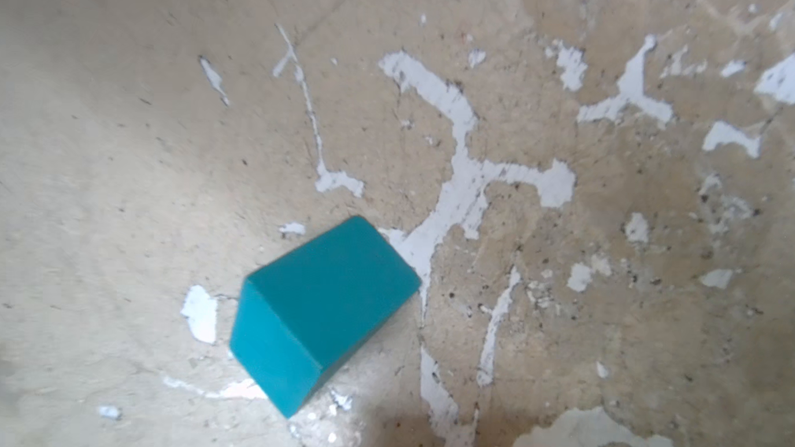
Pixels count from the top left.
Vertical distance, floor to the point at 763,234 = 0cm
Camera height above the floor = 12cm
